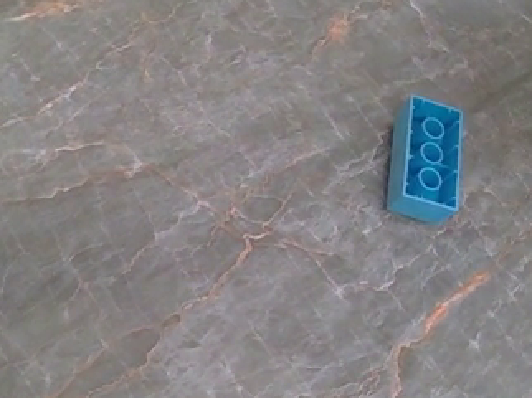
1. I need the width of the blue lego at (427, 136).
0.04 metres.
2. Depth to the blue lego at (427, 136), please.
0.35 metres.
